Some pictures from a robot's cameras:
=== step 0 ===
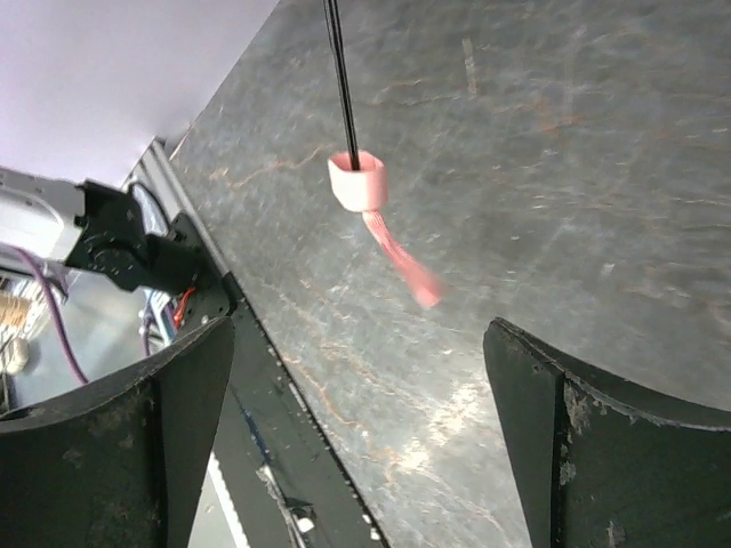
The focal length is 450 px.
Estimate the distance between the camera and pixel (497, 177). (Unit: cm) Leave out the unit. 34.7
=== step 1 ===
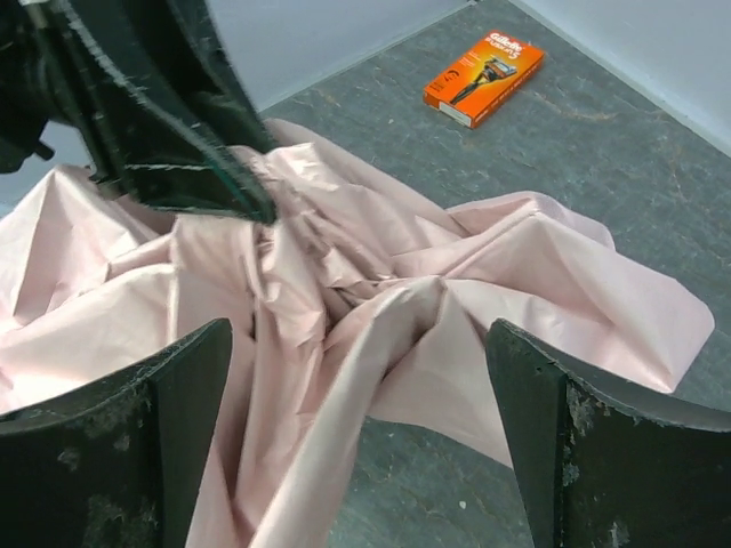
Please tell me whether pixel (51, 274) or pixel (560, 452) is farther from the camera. pixel (51, 274)
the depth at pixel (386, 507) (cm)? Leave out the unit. 45.7
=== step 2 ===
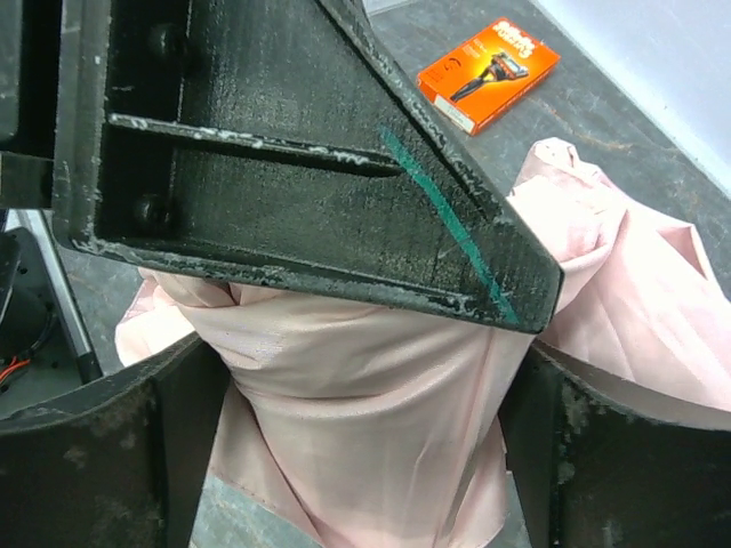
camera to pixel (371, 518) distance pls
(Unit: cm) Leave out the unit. 13.0
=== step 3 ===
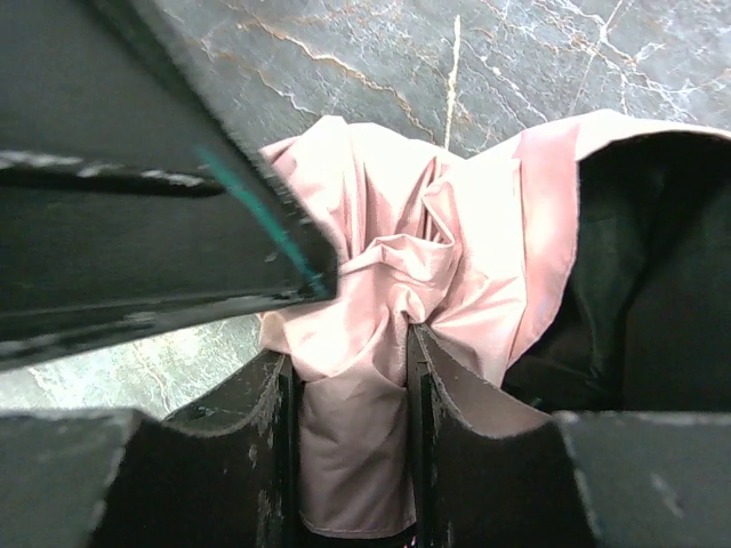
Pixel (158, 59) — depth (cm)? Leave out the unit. 6.7
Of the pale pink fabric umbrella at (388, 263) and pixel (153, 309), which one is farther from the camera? pale pink fabric umbrella at (388, 263)
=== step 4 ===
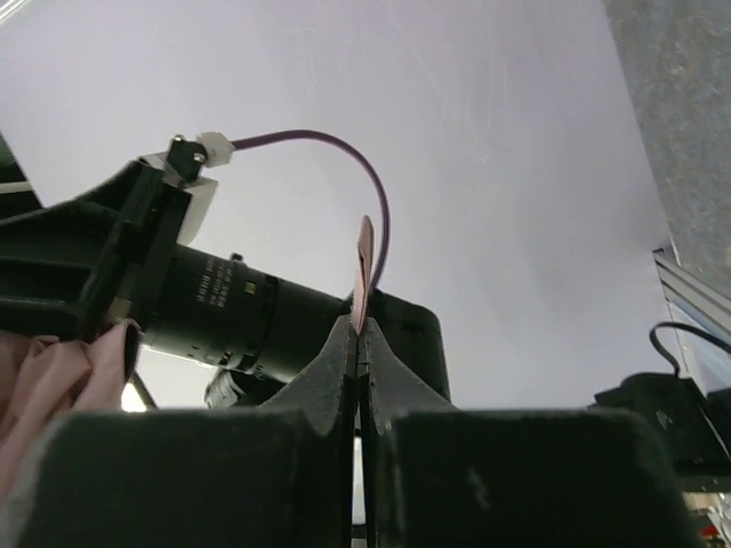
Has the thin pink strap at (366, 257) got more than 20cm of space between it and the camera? no
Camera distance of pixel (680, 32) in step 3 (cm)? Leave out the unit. 17.3
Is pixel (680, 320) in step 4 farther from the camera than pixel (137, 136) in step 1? yes
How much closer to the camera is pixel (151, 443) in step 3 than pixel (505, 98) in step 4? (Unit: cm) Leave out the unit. 55.5
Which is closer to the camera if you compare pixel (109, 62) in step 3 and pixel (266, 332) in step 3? pixel (109, 62) in step 3
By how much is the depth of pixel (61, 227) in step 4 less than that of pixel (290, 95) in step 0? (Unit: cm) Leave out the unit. 34.3
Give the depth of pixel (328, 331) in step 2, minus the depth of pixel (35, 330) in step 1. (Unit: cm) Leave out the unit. -14.3
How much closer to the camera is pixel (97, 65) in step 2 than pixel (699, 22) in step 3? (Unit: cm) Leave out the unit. 10.3
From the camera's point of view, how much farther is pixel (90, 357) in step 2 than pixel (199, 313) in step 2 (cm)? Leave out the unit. 29.0
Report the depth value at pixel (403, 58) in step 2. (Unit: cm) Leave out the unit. 58.8
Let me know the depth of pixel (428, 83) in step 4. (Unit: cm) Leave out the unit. 61.1
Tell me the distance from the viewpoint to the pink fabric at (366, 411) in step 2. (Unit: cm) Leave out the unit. 10.6
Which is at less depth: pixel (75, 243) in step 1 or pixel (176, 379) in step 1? pixel (176, 379) in step 1
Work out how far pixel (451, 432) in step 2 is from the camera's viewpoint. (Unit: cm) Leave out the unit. 10.8
